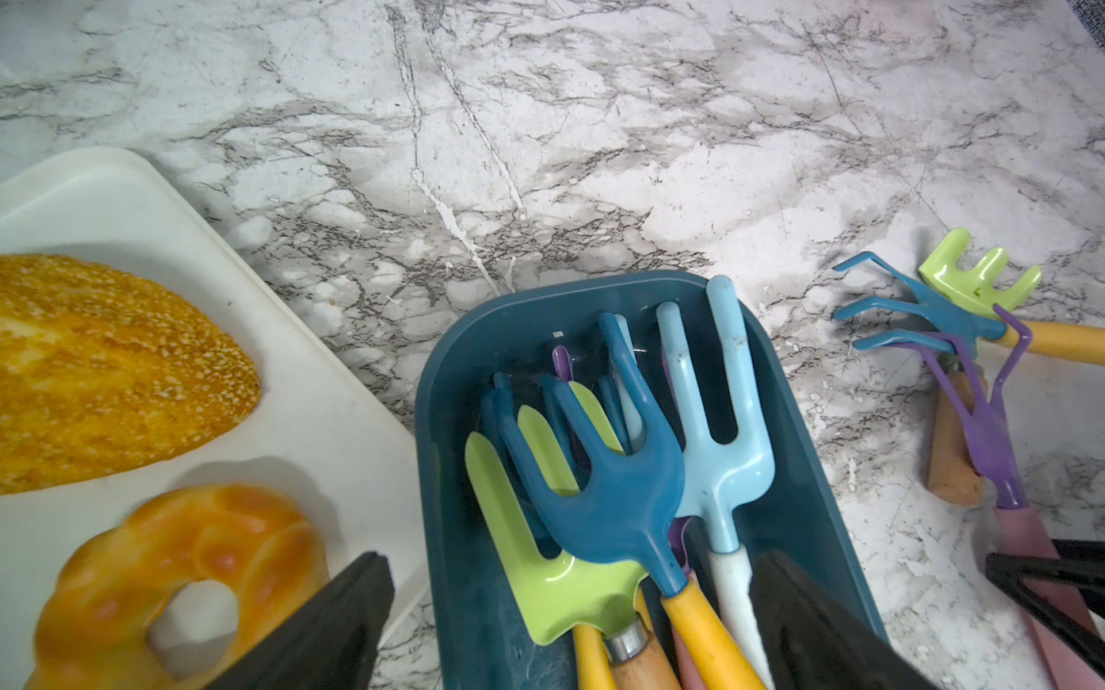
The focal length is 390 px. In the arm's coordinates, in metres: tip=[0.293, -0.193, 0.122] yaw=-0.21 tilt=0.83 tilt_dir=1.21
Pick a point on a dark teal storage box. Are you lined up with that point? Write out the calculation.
Dark teal storage box: pixel (508, 334)
Going straight down, the gripper lands at: (536, 540)
Offset right in the picture ~ -0.016 m
Offset up in the picture ~ 0.084 m
Picture right, in the arm's axes = (cos(yaw), sin(yaw)) = (cos(-0.21), sin(-0.21)) = (0.978, -0.208)
Picture up, in the arm's axes = (-sin(yaw), cos(yaw)) = (0.208, 0.978)
Move = offset right * picture right + offset up * picture up = -0.016 * (0.978, -0.208) + 0.084 * (0.208, 0.978) = (0.002, 0.085) m
Goal = tip + move = (0.293, -0.193) + (0.002, 0.085) = (0.295, -0.108) m
Distance to move = sqrt(0.002**2 + 0.085**2) = 0.085 m
Lined up (within 0.02 m)? 0.085 >= 0.02, so no
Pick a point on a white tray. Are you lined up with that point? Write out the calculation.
White tray: pixel (320, 444)
Going straight down, the gripper lands at: (536, 540)
Offset right in the picture ~ -0.109 m
Offset up in the picture ~ 0.040 m
Picture right, in the arm's axes = (cos(yaw), sin(yaw)) = (cos(-0.21), sin(-0.21)) = (0.978, -0.208)
Picture up, in the arm's axes = (-sin(yaw), cos(yaw)) = (0.208, 0.978)
Move = offset right * picture right + offset up * picture up = -0.109 * (0.978, -0.208) + 0.040 * (0.208, 0.978) = (-0.098, 0.062) m
Goal = tip + move = (0.293, -0.193) + (-0.098, 0.062) = (0.195, -0.131) m
Distance to move = sqrt((-0.098)**2 + 0.062**2) = 0.116 m
Lined up (within 0.02 m)? 0.116 >= 0.02, so no
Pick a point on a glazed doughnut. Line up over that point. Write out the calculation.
Glazed doughnut: pixel (236, 535)
Going straight down, the gripper lands at: (536, 540)
Offset right in the picture ~ -0.124 m
Offset up in the picture ~ 0.002 m
Picture right, in the arm's axes = (cos(yaw), sin(yaw)) = (cos(-0.21), sin(-0.21)) = (0.978, -0.208)
Picture up, in the arm's axes = (-sin(yaw), cos(yaw)) = (0.208, 0.978)
Move = offset right * picture right + offset up * picture up = -0.124 * (0.978, -0.208) + 0.002 * (0.208, 0.978) = (-0.121, 0.028) m
Goal = tip + move = (0.293, -0.193) + (-0.121, 0.028) = (0.172, -0.165) m
Distance to move = sqrt((-0.121)**2 + 0.028**2) = 0.124 m
Lined up before moving (within 0.02 m)? 0.124 >= 0.02, so no
